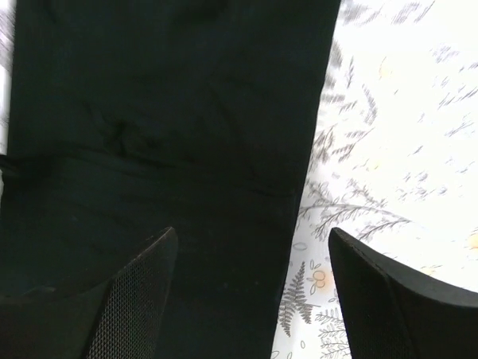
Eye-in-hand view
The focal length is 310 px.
Is the pointing axis of your fingers within 31 millimeters of the black cloth at <163, 113>?

no

